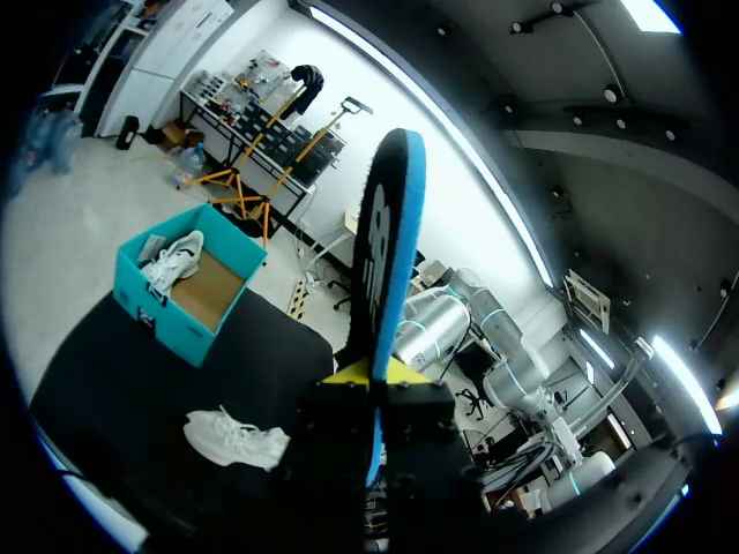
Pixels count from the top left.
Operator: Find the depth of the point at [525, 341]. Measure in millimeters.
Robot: 569
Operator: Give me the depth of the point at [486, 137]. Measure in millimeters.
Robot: 2782
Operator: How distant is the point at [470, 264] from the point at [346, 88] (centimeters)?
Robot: 341.1
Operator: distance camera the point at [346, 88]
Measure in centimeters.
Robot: 254.3
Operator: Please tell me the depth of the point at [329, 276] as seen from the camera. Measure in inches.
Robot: 130.0
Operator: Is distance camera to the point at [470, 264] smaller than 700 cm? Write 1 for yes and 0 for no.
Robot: 1
